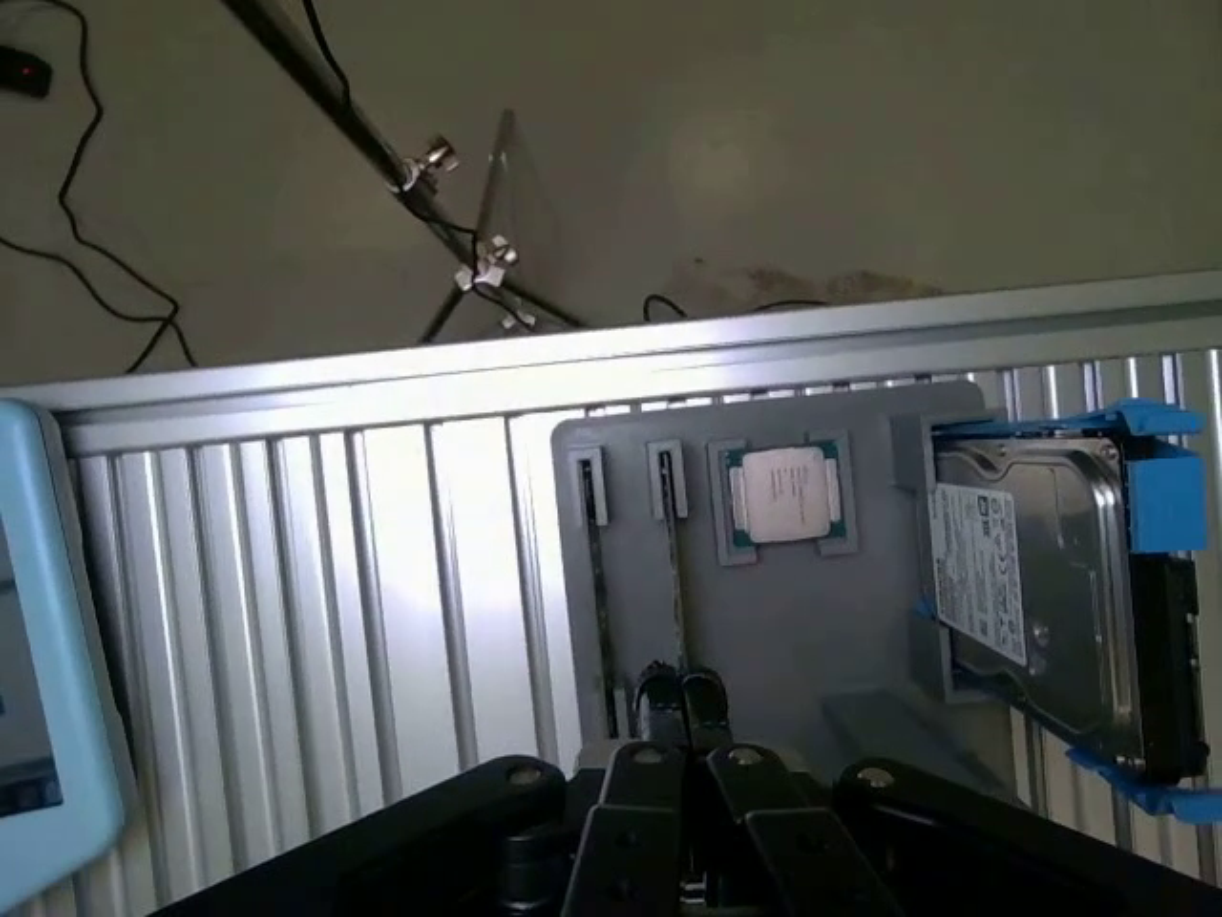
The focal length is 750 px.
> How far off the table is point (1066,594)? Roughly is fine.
Relative to the table, the height of point (1066,594) is 13 cm.
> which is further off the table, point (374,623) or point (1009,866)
The one that's higher is point (1009,866).
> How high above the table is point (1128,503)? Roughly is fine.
Relative to the table, the height of point (1128,503) is 16 cm.
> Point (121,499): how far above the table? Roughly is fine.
Point (121,499) is 0 cm above the table.
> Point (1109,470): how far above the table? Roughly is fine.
Point (1109,470) is 15 cm above the table.
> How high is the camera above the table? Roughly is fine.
The camera is 36 cm above the table.
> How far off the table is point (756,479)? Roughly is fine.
Measured up from the table, point (756,479) is at 2 cm.
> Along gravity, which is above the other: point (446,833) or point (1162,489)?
Of point (446,833) and point (1162,489), point (446,833) is higher.
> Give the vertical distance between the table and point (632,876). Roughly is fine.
Point (632,876) is 29 cm above the table.
